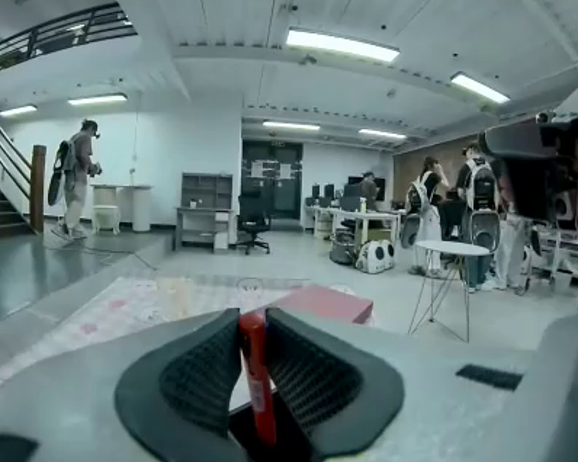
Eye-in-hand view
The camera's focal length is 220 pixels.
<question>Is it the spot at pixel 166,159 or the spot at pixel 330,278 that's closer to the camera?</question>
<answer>spot at pixel 330,278</answer>
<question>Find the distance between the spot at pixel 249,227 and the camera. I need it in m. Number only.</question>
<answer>3.86</answer>
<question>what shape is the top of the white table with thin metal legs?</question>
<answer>The tabletop is round.</answer>
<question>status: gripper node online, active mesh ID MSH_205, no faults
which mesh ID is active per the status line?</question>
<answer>The active mesh ID is MSH_205.</answer>
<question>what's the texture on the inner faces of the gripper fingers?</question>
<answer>a grid of small bumps or dimples</answer>
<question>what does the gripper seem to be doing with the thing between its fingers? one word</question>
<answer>Grasping</answer>
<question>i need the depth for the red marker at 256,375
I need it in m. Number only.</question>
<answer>0.10</answer>
